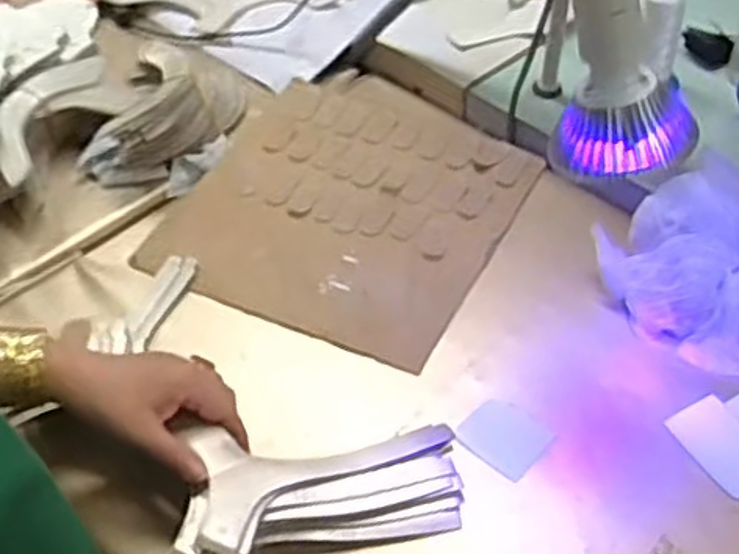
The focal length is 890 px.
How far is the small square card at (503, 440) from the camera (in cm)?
66.0
